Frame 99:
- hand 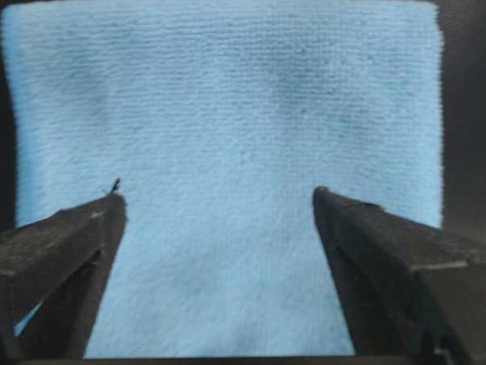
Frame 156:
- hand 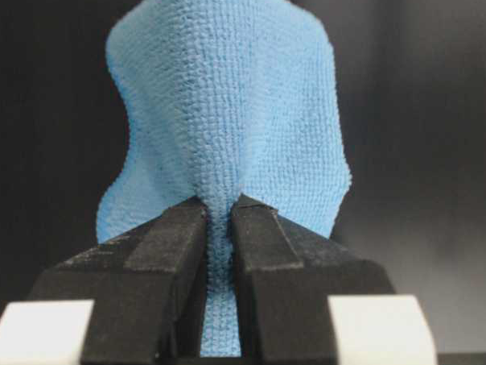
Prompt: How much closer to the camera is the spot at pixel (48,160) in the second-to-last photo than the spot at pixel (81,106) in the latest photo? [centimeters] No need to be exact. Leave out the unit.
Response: 12

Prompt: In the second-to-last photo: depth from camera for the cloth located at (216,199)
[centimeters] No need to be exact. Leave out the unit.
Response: 17

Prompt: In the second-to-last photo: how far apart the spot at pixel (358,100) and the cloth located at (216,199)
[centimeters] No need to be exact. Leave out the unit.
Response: 6

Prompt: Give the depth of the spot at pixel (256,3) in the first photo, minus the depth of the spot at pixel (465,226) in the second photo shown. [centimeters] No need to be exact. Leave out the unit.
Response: -16

